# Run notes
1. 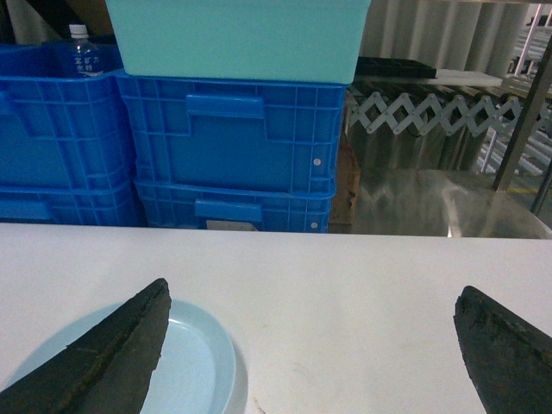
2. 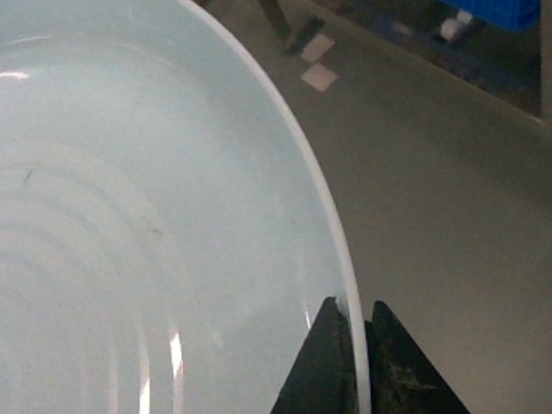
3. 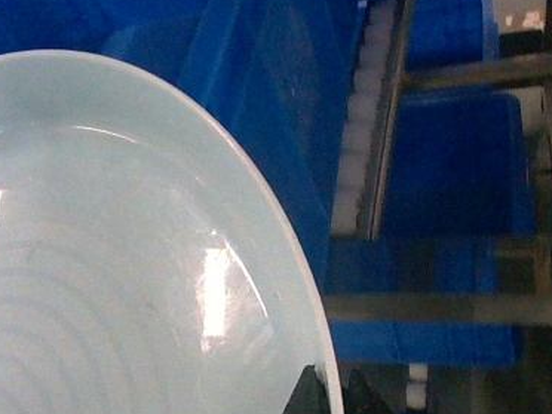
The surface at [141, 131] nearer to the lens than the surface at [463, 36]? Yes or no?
yes
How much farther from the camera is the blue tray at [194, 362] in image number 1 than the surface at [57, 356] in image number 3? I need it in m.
0.191 m
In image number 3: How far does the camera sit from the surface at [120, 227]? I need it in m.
0.131 m
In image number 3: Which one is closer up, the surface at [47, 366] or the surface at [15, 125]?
the surface at [47, 366]
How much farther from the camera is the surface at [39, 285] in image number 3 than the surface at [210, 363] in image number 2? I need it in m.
0.021 m
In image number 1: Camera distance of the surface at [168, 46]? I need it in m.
0.425 m
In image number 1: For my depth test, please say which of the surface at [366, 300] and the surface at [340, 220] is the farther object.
the surface at [340, 220]
